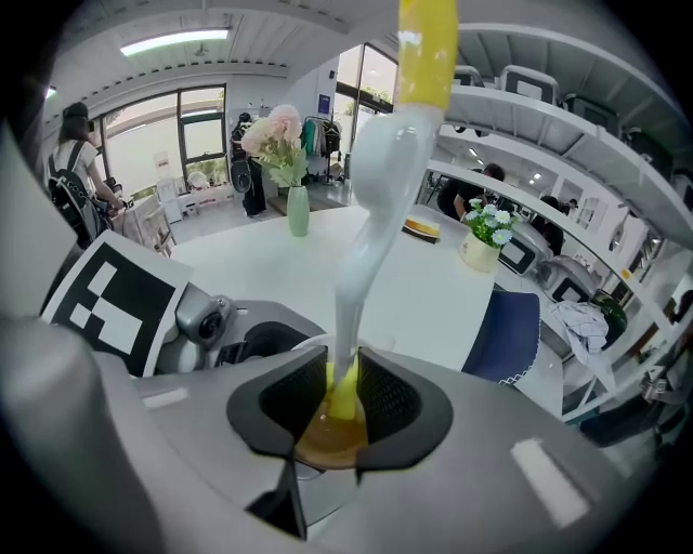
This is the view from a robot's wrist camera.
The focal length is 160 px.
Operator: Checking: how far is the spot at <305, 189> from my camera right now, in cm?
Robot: 35.9 centimetres
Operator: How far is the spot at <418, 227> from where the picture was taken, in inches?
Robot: 19.1 inches
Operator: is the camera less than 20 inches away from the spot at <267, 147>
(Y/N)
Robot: Y
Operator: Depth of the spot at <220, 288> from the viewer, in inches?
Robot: 9.8 inches
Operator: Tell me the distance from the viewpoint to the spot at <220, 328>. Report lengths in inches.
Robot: 4.0 inches
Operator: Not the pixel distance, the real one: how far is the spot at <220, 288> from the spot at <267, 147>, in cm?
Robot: 27.5 centimetres
